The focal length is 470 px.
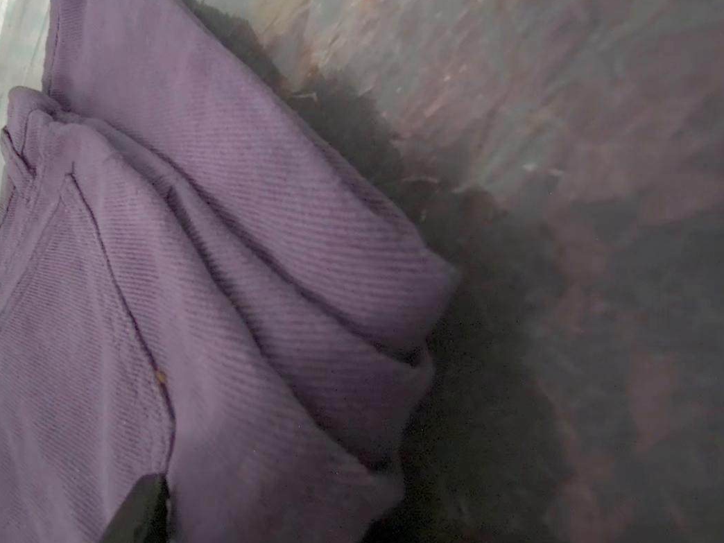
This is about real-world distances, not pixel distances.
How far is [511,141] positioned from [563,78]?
0.011 metres

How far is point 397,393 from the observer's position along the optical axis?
8.4cm

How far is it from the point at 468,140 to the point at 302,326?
4.5cm

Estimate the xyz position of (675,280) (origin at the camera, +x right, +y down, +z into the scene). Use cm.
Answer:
(4.0, 0.1, 7.5)

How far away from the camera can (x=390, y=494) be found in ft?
0.266

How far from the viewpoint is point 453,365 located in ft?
0.302

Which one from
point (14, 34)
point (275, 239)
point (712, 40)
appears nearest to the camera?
point (712, 40)

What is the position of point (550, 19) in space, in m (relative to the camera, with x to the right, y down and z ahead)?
(0.030, -0.040, 0.087)

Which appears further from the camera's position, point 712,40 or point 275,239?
point 275,239

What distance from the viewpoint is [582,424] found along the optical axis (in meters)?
0.080

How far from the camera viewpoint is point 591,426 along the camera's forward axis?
7.9cm

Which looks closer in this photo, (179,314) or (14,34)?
(179,314)

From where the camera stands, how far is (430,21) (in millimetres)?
100

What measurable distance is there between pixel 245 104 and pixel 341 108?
0.023m

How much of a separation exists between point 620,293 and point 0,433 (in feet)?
0.679

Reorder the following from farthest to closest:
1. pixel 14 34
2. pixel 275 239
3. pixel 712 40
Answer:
pixel 14 34 > pixel 275 239 > pixel 712 40

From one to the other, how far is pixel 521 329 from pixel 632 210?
2.3 centimetres

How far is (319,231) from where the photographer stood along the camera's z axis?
9.1 centimetres

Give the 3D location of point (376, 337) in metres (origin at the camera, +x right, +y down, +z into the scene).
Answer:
(0.002, 0.010, 0.085)

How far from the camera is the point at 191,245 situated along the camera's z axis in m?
0.101

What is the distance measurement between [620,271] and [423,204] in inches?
1.33

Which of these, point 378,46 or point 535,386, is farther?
point 378,46

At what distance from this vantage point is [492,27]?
0.093 m
